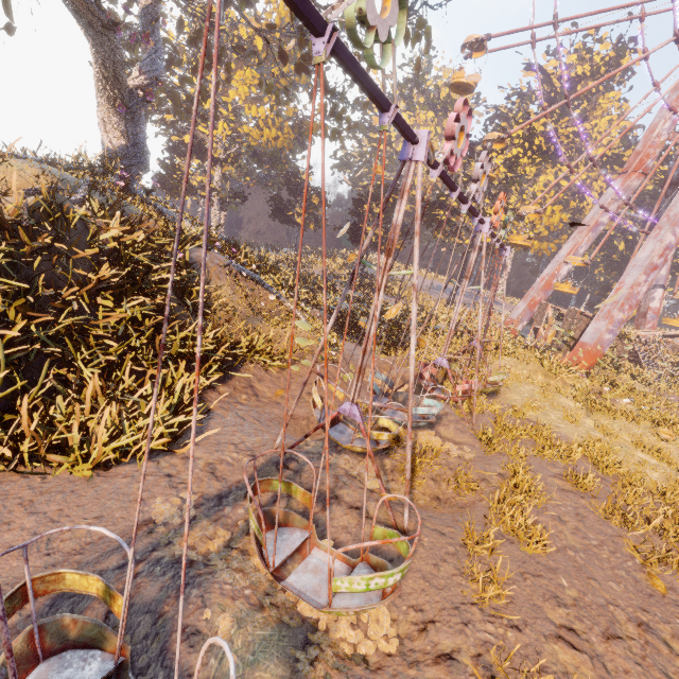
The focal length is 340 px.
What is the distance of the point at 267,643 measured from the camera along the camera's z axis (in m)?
3.88

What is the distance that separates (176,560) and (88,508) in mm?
1593

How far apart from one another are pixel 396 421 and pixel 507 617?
17.9ft

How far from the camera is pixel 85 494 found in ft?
16.9

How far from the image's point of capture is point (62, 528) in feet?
10.5

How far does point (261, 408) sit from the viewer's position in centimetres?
945

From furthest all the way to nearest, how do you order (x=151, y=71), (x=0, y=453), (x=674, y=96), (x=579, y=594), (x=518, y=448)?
(x=674, y=96)
(x=151, y=71)
(x=518, y=448)
(x=579, y=594)
(x=0, y=453)

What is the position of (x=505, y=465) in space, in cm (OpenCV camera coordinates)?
(412, 312, 841)

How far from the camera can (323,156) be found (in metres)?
3.17

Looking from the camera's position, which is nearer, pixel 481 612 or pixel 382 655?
pixel 382 655

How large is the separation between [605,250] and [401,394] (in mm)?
65142

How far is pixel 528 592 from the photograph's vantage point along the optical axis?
16.9 ft

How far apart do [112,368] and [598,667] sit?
9.38 metres

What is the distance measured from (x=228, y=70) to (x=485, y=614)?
101ft

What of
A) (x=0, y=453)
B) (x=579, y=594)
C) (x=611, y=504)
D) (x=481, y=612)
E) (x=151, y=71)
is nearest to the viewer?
(x=481, y=612)

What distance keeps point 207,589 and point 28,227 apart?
779 centimetres

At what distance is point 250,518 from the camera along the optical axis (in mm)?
4516

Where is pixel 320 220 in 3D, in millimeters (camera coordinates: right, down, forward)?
(-2545, -16359, 46531)

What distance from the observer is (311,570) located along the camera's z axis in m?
4.70

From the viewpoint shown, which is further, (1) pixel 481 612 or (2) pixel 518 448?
(2) pixel 518 448

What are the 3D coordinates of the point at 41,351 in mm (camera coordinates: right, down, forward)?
(-6136, 252, 7000)

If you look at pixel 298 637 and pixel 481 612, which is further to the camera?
pixel 481 612

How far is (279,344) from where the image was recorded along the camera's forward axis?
12.6 m
